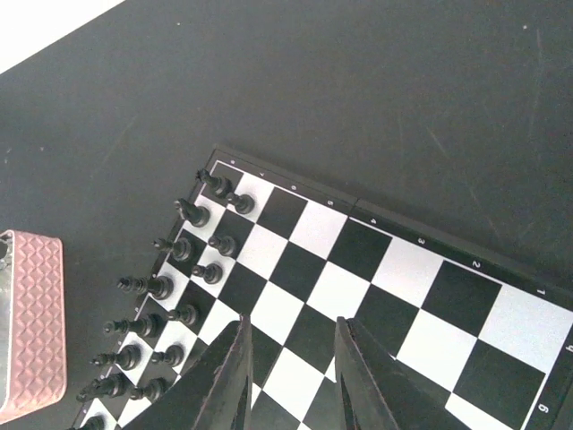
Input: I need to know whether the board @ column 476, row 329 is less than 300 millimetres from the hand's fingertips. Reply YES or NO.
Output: YES
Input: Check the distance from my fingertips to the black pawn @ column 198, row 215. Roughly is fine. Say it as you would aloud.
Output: One hundred ninety-eight millimetres
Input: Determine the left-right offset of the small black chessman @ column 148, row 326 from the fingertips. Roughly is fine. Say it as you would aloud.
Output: Left by one hundred eleven millimetres
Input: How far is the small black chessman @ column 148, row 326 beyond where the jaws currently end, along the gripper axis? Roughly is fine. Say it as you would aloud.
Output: One hundred thirty-five millimetres
